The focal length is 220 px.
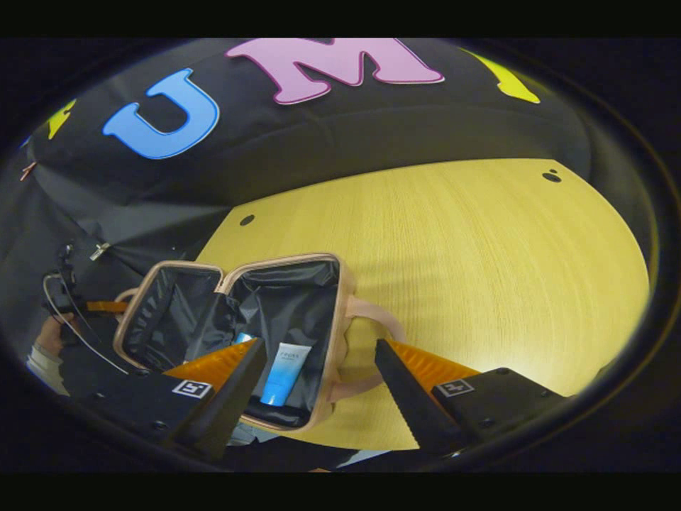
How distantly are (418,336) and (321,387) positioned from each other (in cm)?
14.7

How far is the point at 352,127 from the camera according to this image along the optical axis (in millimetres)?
428

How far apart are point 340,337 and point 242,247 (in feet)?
1.356

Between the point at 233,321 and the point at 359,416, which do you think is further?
the point at 233,321

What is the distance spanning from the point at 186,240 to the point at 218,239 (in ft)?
0.502

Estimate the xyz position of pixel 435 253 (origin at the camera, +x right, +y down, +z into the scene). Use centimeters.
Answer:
(16.0, -0.8, 33.5)

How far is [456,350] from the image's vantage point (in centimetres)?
22.0

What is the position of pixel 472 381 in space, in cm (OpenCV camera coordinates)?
(6.7, 6.4, 6.7)

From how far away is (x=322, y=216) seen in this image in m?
0.509

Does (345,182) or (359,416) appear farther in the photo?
(345,182)

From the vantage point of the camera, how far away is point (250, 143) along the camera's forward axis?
44.9cm

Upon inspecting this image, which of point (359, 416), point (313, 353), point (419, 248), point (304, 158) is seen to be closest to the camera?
point (359, 416)

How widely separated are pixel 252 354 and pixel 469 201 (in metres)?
0.482

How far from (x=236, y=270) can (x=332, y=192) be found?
34.2 cm

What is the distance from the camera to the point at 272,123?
0.401m

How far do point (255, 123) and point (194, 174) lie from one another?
0.275 metres

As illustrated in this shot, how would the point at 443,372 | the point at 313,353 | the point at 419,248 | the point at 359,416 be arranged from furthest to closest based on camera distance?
the point at 419,248 > the point at 313,353 > the point at 359,416 > the point at 443,372

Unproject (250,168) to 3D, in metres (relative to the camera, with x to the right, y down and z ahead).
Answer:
(-0.248, -0.294, 0.533)

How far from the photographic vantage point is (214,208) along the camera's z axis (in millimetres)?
627

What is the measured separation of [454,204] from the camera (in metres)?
0.391

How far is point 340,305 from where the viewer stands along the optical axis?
0.261m

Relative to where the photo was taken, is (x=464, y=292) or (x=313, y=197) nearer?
(x=464, y=292)

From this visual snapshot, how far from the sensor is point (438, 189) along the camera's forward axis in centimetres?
43.5
